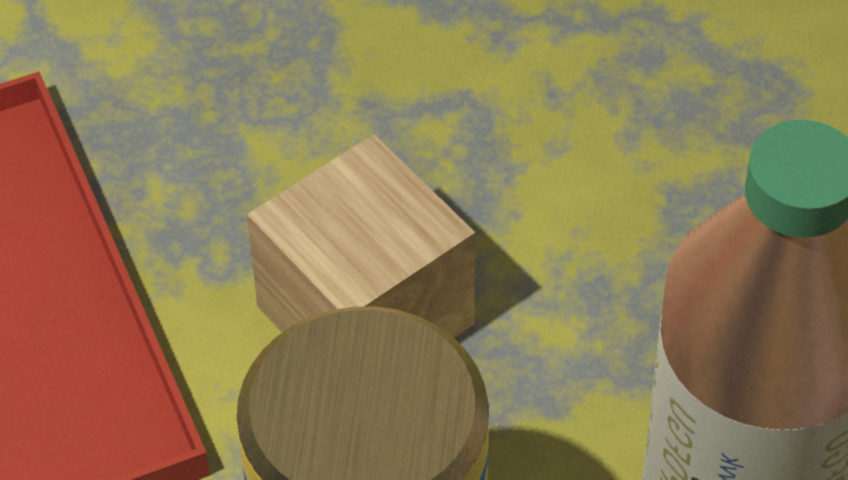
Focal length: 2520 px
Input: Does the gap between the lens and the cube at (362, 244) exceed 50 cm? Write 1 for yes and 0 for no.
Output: 1
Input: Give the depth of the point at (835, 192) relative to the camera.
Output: 66.7 cm
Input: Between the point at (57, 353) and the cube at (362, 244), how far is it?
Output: 11.9 cm
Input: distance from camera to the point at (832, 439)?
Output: 72.9 cm
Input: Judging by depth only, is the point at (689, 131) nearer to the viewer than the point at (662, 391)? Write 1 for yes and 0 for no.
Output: 0
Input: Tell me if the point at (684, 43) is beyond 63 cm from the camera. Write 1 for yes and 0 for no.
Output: 1
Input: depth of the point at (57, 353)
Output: 87.5 cm
